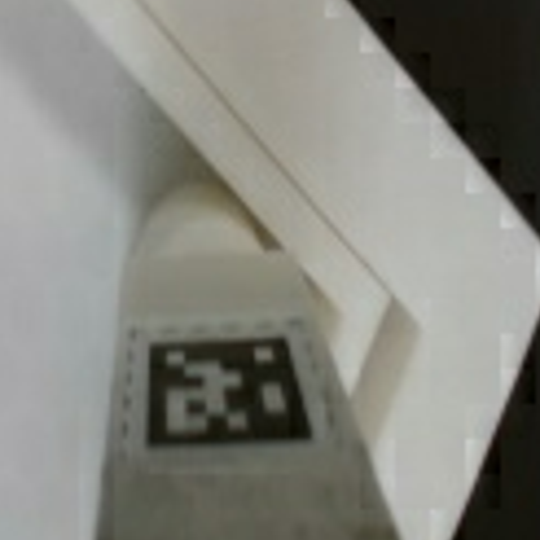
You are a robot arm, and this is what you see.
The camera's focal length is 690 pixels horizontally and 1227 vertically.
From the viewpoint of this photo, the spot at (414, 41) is 16 centimetres away.
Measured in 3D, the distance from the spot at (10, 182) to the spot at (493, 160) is 11 centimetres.
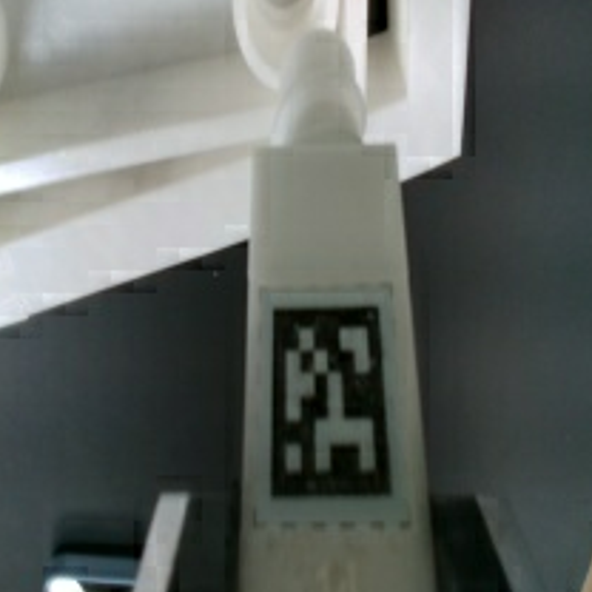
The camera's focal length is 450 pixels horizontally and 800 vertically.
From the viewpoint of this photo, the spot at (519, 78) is 19 centimetres away.
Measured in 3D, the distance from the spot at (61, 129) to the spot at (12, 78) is 3 centimetres.
